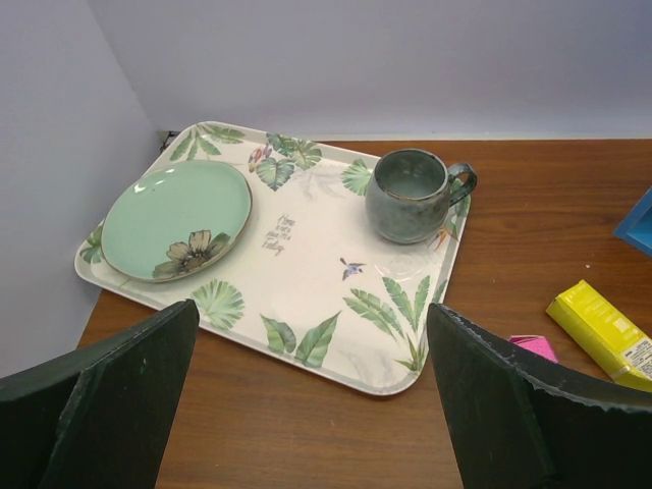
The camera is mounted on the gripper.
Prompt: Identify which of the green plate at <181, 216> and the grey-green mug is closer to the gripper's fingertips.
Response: grey-green mug

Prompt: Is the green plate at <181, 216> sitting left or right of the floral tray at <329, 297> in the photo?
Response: left

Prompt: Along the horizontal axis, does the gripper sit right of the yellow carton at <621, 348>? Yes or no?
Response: no

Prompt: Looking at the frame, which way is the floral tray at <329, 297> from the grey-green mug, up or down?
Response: down

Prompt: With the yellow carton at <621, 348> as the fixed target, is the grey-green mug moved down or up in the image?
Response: down

